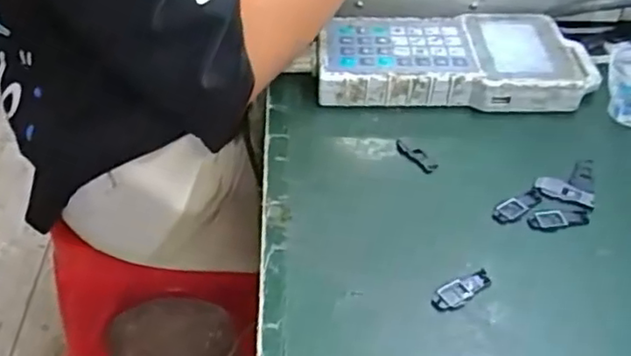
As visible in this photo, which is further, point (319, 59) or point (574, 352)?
point (319, 59)

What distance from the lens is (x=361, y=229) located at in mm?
414

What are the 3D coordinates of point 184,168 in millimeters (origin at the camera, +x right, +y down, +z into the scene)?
(-132, -10, 651)

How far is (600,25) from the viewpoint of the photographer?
1.914 ft

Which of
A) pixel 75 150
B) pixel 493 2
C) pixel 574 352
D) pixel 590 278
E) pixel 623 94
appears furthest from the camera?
pixel 75 150

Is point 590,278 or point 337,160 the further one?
point 337,160

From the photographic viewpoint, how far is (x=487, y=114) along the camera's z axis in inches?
19.91

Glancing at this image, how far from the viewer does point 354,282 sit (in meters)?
0.38

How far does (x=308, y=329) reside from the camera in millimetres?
359

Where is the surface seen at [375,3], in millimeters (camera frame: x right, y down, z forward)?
(52, -151, 566)

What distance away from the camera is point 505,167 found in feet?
1.49

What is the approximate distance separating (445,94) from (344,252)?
6.77 inches

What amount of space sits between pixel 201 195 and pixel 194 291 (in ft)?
0.61

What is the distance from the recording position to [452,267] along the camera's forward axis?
1.275 feet

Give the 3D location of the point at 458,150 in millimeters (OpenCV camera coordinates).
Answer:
(104, -20, 473)

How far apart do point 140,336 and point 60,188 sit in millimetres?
539

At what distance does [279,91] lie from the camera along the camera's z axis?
512 millimetres

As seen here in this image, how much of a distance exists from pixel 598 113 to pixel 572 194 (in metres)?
0.11

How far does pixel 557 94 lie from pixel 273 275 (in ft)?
0.87

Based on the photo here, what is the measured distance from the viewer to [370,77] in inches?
19.33

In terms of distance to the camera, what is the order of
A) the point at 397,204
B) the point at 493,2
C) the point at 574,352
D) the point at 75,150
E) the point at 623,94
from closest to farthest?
the point at 574,352 → the point at 397,204 → the point at 623,94 → the point at 493,2 → the point at 75,150

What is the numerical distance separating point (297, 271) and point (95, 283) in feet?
1.70

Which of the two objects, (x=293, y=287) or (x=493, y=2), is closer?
(x=293, y=287)
